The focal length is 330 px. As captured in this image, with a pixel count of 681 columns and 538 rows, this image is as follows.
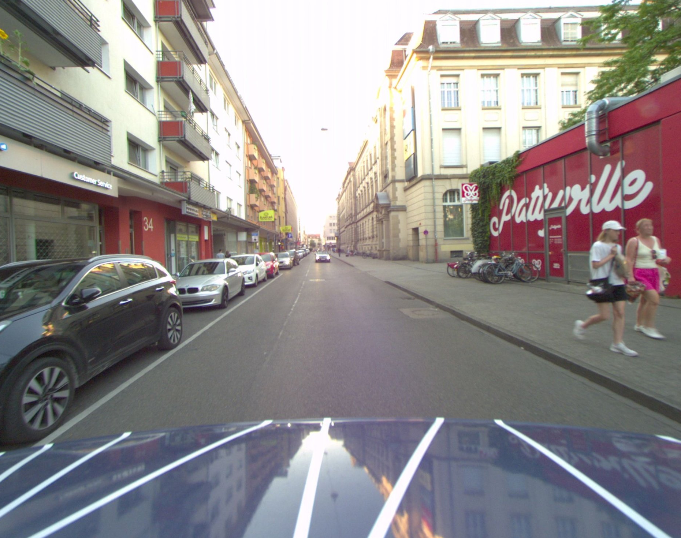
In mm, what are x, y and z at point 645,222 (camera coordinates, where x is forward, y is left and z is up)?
(8642, -7650, 1182)

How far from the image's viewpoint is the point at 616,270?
449cm

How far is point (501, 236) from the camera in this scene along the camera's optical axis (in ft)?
50.2

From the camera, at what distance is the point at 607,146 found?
375 inches

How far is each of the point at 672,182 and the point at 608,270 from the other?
5558 mm

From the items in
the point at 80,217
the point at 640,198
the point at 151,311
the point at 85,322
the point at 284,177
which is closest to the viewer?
the point at 85,322

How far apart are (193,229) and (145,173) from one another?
289 inches

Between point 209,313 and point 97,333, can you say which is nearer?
point 97,333

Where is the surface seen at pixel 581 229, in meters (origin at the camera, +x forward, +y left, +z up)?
(10.64, -7.50, 1.25)

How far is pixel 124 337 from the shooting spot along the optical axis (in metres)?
4.32

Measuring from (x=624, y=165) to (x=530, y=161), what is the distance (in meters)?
3.87

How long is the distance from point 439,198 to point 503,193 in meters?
13.0

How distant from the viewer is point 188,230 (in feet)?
61.4

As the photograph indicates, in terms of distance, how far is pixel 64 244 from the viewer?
30.5 meters

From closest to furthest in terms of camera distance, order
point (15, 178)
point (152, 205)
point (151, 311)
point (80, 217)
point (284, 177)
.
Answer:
1. point (151, 311)
2. point (15, 178)
3. point (152, 205)
4. point (80, 217)
5. point (284, 177)

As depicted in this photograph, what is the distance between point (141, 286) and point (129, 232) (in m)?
9.15

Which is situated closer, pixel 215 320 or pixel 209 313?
pixel 215 320

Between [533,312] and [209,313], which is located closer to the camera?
[533,312]

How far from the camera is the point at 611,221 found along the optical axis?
9.57 meters

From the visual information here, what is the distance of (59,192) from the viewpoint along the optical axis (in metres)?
9.05

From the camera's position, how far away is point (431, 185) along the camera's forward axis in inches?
1082

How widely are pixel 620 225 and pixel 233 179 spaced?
89.7 feet

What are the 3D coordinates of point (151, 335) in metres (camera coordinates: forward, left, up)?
(4.96, 2.84, -0.99)
